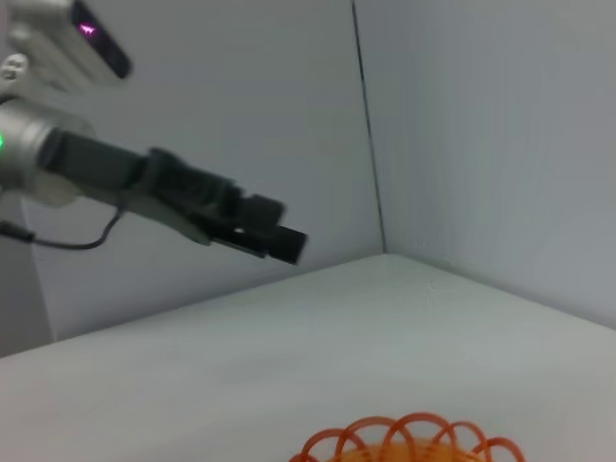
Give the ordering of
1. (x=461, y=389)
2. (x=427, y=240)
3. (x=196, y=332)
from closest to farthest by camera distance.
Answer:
(x=461, y=389)
(x=196, y=332)
(x=427, y=240)

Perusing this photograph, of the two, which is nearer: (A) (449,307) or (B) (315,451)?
(B) (315,451)

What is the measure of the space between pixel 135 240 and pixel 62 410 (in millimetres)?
245

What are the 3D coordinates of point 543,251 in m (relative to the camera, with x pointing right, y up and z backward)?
(0.207, -0.018, -0.715)

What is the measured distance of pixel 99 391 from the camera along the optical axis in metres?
0.685

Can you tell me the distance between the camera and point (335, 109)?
3.033 ft

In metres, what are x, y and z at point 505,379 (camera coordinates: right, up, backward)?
(0.142, -0.107, -0.589)

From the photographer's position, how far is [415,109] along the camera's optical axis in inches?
33.36

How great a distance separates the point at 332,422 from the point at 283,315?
0.244m

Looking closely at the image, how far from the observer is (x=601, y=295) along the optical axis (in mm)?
660

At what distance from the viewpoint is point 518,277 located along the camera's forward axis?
29.70 inches

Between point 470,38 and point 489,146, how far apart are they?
10.1 centimetres

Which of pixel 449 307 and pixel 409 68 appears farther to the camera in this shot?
pixel 409 68

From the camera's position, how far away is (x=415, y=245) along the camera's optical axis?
0.911m

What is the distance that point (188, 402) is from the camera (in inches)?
24.95

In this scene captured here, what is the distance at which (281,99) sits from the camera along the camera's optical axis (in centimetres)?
89.9

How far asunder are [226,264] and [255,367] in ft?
0.788

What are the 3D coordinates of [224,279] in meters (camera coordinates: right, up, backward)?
(-0.093, -0.054, -0.907)

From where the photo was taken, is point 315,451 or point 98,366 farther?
point 98,366

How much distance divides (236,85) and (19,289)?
462 millimetres

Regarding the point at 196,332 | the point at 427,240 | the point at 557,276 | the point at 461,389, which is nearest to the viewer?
the point at 461,389

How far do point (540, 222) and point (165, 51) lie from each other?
1.369ft

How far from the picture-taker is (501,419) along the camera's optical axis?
533 mm
